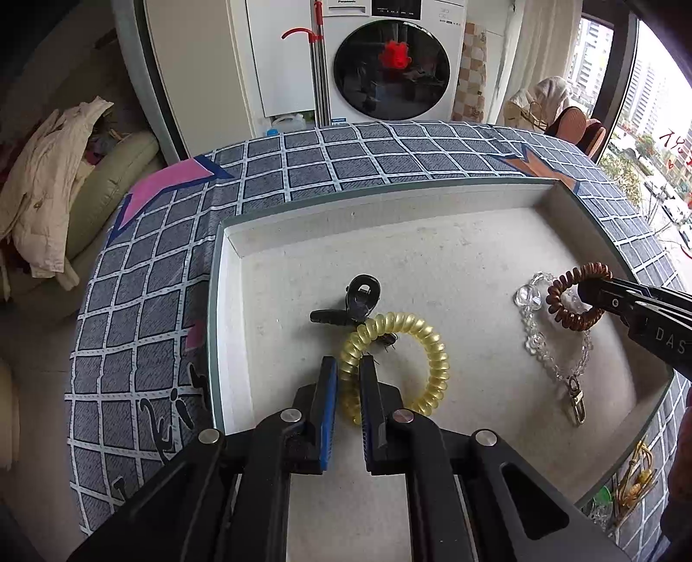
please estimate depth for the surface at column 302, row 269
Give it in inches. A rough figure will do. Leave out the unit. 6
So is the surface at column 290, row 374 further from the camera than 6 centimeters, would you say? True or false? True
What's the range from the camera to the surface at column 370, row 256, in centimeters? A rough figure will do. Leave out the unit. 17
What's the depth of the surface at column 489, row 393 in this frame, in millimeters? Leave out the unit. 121
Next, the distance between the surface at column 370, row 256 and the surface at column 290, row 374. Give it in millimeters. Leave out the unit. 87
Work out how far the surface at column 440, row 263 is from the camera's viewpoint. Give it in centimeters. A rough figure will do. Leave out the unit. 16
